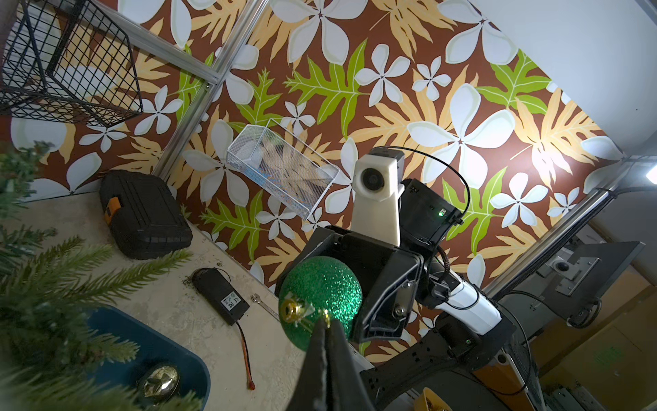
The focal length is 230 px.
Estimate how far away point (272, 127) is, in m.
0.705
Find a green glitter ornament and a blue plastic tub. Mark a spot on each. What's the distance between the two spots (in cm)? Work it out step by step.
Green glitter ornament: at (320, 286), depth: about 13.7 cm
Blue plastic tub: at (158, 350), depth: about 38.5 cm
Gap across the image: about 33.5 cm
Depth gap = 38.5 - 13.7 = 24.8 cm
Total distance = sqrt(gap across the image^2 + depth gap^2) = sqrt(33.5^2 + 24.8^2) = 41.7 cm
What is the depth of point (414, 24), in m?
0.604
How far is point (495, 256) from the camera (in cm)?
69.3
